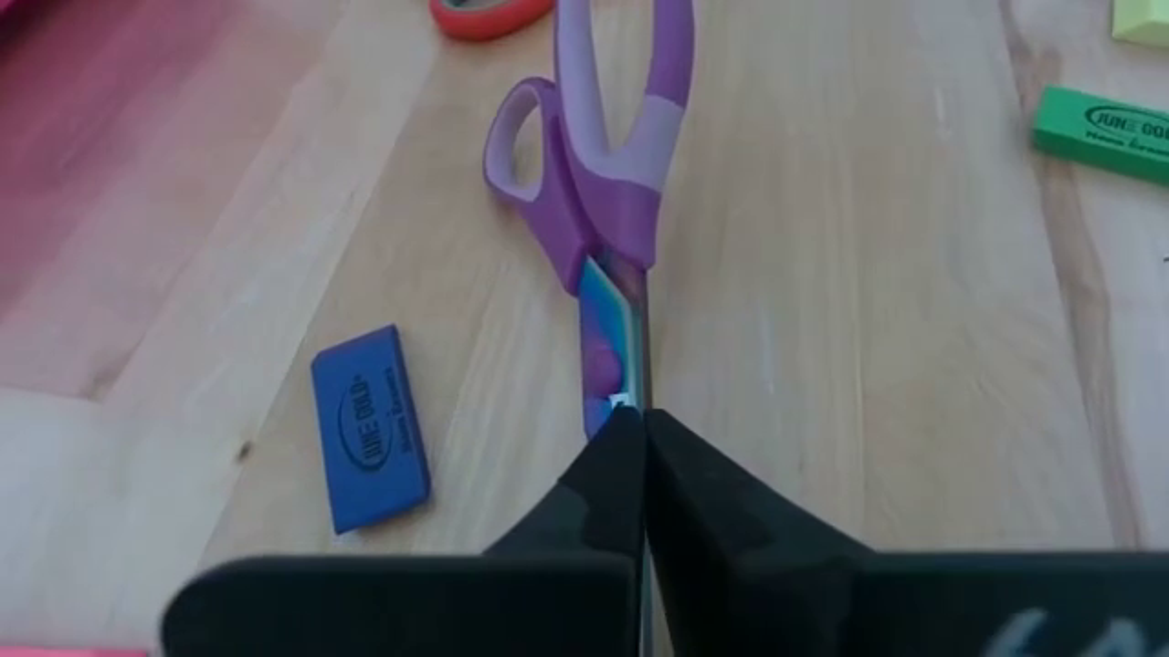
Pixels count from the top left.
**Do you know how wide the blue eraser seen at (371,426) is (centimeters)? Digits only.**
2.2

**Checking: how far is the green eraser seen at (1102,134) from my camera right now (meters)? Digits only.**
0.155

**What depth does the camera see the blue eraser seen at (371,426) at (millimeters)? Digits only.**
134

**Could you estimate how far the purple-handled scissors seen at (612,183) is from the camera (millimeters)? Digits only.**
122

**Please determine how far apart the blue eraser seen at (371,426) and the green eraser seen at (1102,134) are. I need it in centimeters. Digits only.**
20.1

